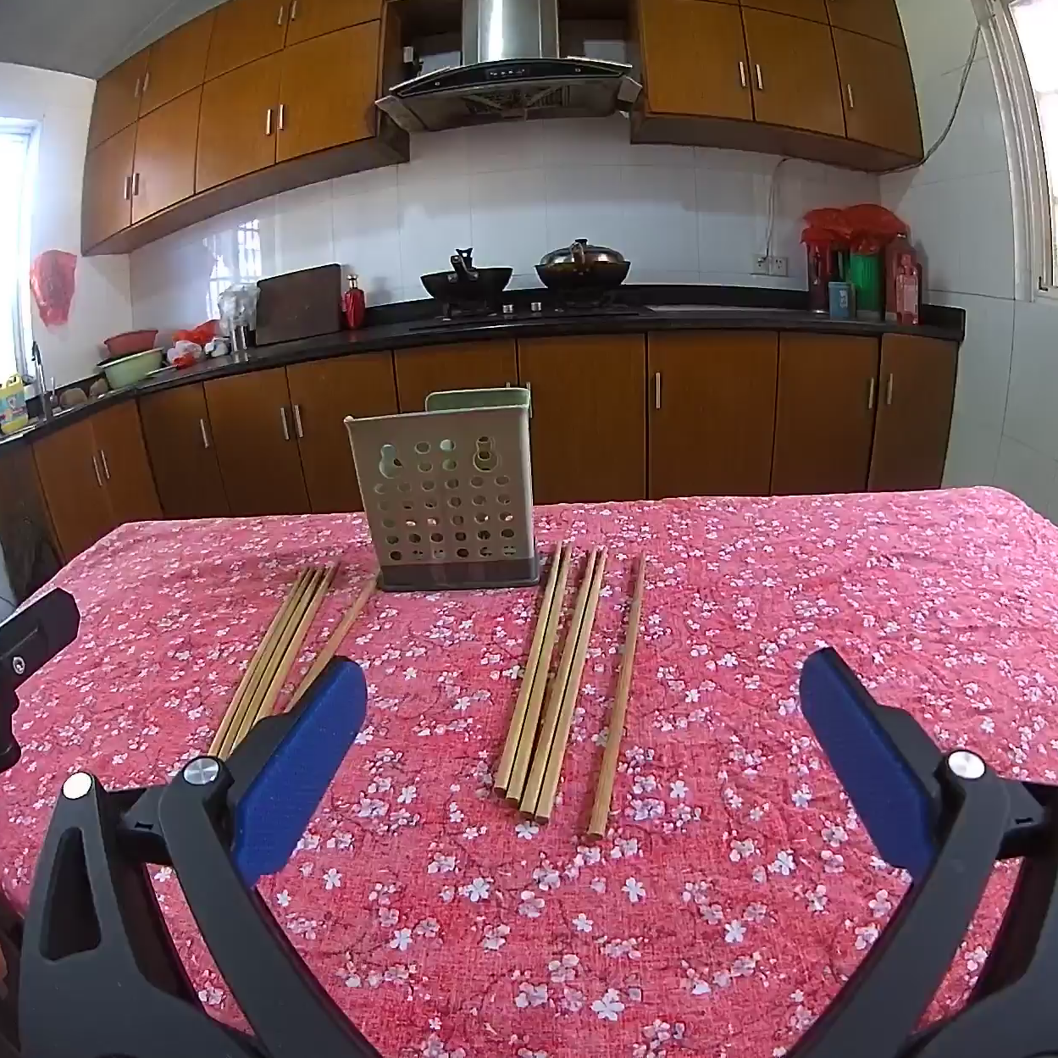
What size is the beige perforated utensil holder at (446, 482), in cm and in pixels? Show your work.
True span: about 15.4 cm
Edge pixels: (435, 393), (448, 588)
Span in the image = sqrt((448 - 435)^2 + (588 - 393)^2) = 195 px
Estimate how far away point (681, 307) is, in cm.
191.6
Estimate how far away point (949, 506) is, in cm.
50.6
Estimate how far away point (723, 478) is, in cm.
163.3
